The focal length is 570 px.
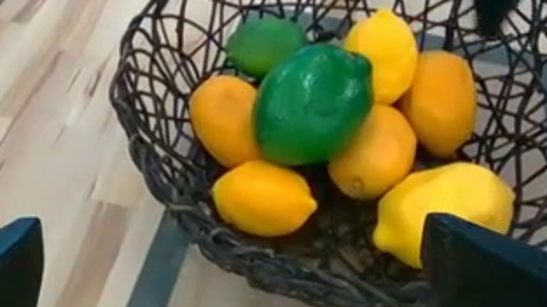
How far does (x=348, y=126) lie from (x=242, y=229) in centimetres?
9.9

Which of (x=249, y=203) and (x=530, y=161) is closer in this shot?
(x=249, y=203)

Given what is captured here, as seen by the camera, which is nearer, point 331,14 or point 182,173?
point 182,173

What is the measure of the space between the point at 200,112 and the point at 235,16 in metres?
0.179

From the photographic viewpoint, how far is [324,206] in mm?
420

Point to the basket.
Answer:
(159, 156)

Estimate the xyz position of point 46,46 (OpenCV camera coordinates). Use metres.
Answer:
(-0.218, -0.103, 0.514)

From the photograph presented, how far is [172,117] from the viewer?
0.423 meters

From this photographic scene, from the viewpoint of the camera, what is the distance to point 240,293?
0.385 m

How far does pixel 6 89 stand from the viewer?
1.560ft

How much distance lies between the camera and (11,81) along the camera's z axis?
483 mm

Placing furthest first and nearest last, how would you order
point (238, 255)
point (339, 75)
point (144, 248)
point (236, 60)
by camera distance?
1. point (236, 60)
2. point (144, 248)
3. point (339, 75)
4. point (238, 255)

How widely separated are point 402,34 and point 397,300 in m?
0.204

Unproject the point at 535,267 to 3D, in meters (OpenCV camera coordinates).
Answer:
(0.037, 0.016, 0.087)

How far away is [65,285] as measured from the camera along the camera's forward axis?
1.225 ft

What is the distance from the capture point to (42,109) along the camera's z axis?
46.7 centimetres

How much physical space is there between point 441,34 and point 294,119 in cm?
26.9

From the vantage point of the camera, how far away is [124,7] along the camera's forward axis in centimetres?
55.7
